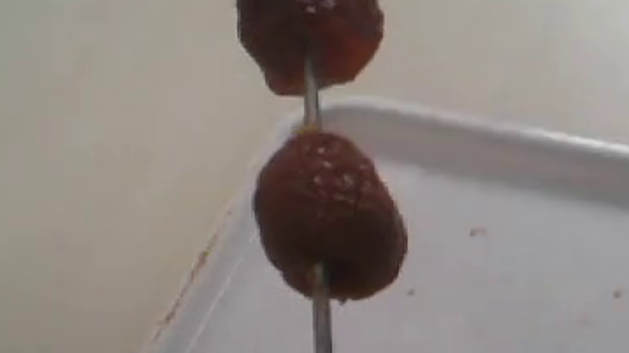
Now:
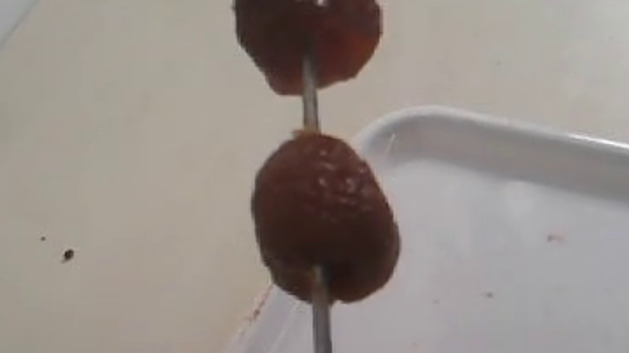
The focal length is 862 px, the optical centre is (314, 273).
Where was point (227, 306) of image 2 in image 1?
[144, 308]
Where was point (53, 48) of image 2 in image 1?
out of view
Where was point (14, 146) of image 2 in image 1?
out of view
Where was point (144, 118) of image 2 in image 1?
[62, 110]
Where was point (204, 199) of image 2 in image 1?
[122, 195]
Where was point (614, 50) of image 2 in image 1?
[543, 35]
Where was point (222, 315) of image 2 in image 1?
[138, 318]
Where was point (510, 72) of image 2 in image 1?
[438, 59]
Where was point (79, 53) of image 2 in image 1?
out of view
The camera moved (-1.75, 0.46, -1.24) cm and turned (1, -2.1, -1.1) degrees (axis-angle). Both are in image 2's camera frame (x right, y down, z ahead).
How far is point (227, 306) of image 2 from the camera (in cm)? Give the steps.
Same point in image 1: (144, 308)
Lens distortion: small
Corrected for the turn = (144, 308) rotated by (-1, 2.1, 1.1) degrees = (176, 320)
Shift in x = 176 - 227 = -51 px
Pixels from centre = 176 - 314 = -138 px
Depth = (focal length * move right - pixels from centre * move ahead) / shift = (862 * (-1.75) - (-138) * (-1.24)) / (-51) = (-1508.5 - 171.12) / (-51) = -1679.62 / (-51) = 32.9 cm
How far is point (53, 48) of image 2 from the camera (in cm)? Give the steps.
Same point in image 1: out of view, so can't triangulate
Estimated depth ≈ 44.7 cm
